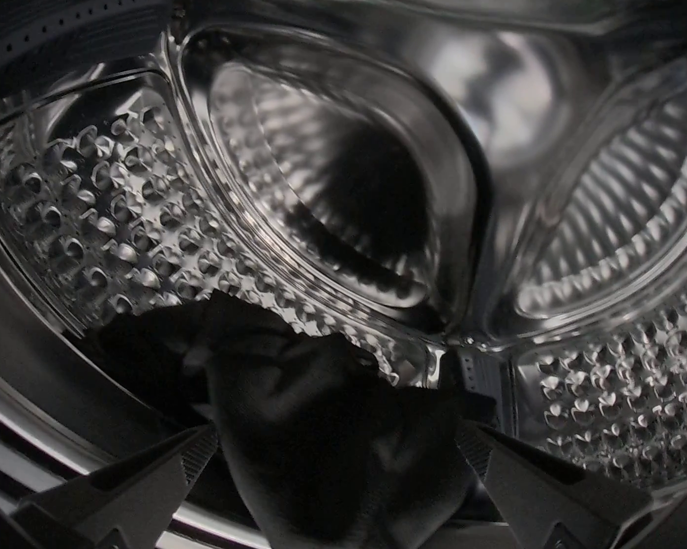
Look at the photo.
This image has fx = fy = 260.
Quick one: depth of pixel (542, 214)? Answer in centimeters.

14.7cm

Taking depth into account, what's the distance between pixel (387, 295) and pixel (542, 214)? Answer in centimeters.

17.0cm

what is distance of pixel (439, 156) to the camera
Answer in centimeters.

14.6cm

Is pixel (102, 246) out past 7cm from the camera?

yes

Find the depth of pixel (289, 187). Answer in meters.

0.228m

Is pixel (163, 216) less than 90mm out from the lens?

no

